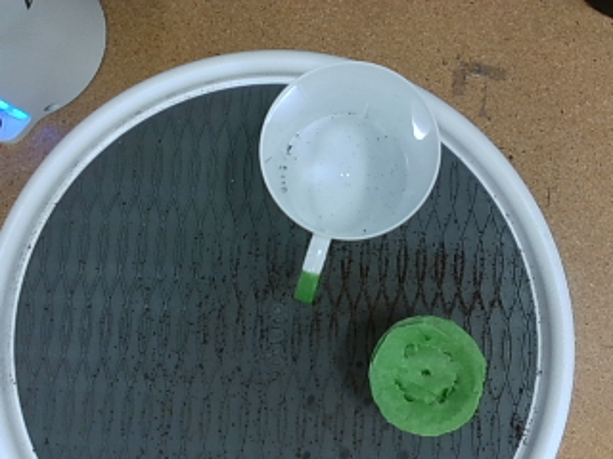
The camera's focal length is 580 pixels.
The picture puts the cup at (349, 153) at a depth of 30.3 cm.
From the look of it, point (295, 201) is 30.2 cm from the camera.
Of the pair point (20, 146) and point (45, 350), the one farther out is point (20, 146).
From where the picture was taken, point (119, 352) is about 30.8 cm away.
Measured from the camera, point (150, 197) is 31.4 cm away.
The range from the camera to point (138, 136) is 31.6 cm.
